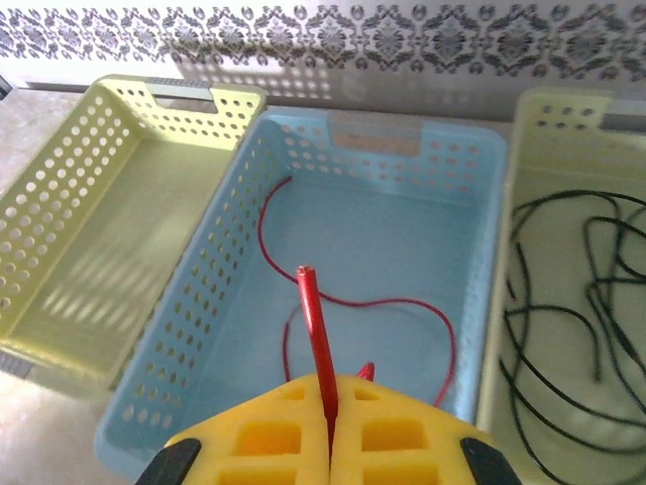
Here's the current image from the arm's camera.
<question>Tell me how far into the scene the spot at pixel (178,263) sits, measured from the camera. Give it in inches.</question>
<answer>11.5 inches</answer>
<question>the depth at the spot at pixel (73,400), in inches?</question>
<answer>13.4 inches</answer>
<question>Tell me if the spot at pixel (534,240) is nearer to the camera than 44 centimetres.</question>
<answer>yep</answer>
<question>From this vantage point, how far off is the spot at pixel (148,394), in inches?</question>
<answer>10.7 inches</answer>
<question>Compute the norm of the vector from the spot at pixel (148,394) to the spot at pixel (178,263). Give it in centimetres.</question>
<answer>9.3 centimetres</answer>
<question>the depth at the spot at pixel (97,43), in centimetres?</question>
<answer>51.2 centimetres</answer>
